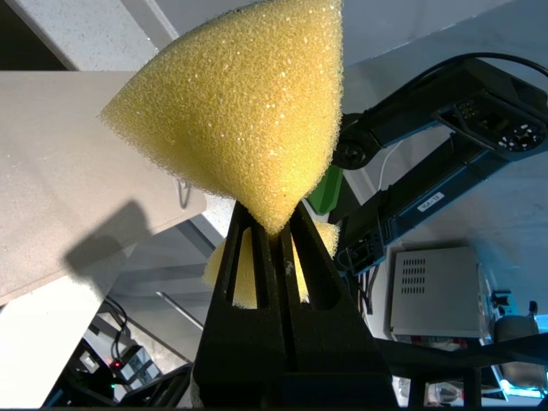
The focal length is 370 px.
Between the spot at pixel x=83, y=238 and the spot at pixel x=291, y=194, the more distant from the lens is the spot at pixel x=83, y=238.
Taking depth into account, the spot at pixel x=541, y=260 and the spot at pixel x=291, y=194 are one hundred fifty-seven centimetres apart.
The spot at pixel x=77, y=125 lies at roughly forty-eight centimetres from the camera.
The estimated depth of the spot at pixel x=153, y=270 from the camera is ninety-one centimetres.
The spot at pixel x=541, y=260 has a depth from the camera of one hundred thirty-seven centimetres.
